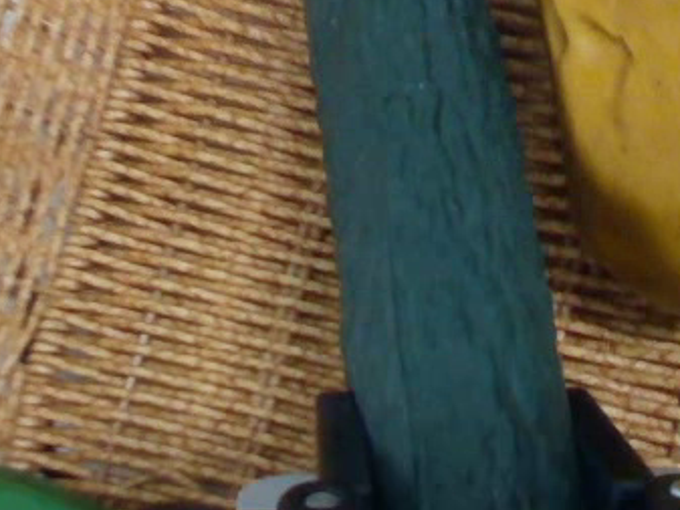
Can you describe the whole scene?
A long, wrinkled, dark green object that looks like a cucumber runs down from the top of the view to the black fingers of a gripper. Behind it is a tan woven wicker surface, with part of a yellow object at the upper right. A bit of something bright green shows in the bottom left corner.
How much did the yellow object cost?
Can't tell from the photo.
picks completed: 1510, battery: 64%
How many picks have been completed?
1510 picks have been completed.
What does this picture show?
It shows a long, dark green object like a cucumber between black gripper fingers, above a woven wicker surface.
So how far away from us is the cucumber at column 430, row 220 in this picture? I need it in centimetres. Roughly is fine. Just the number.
18
